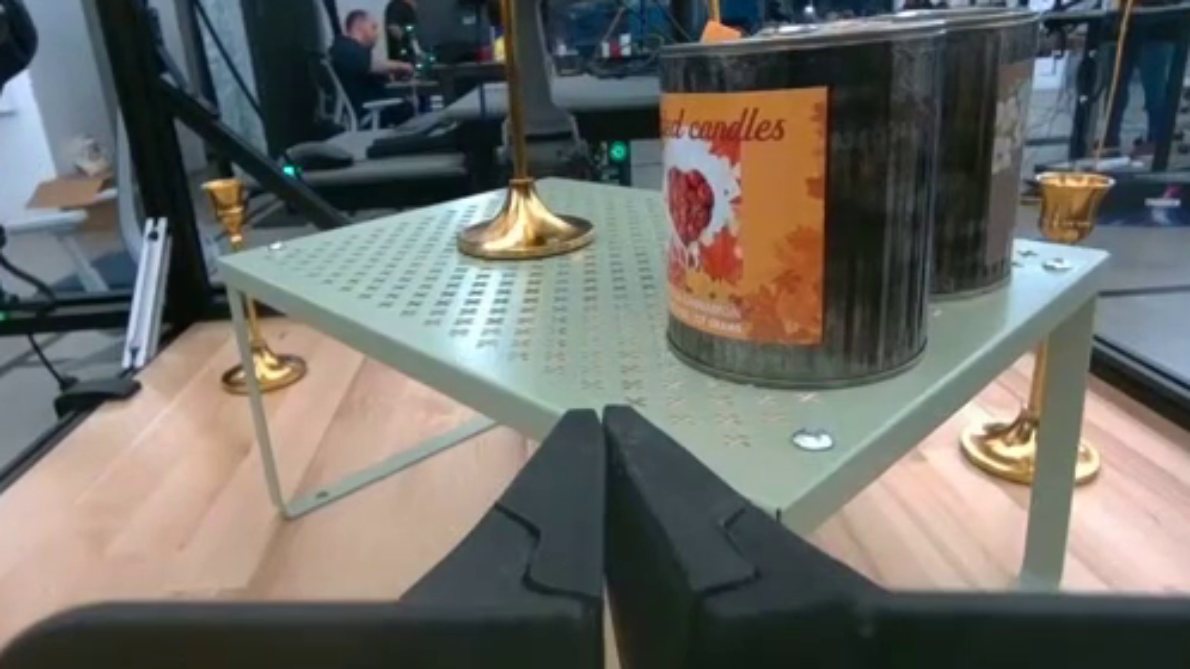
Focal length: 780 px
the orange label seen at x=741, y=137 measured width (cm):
4
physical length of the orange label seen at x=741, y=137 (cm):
6
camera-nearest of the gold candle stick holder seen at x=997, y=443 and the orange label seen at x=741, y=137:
orange label
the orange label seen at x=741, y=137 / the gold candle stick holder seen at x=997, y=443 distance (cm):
35
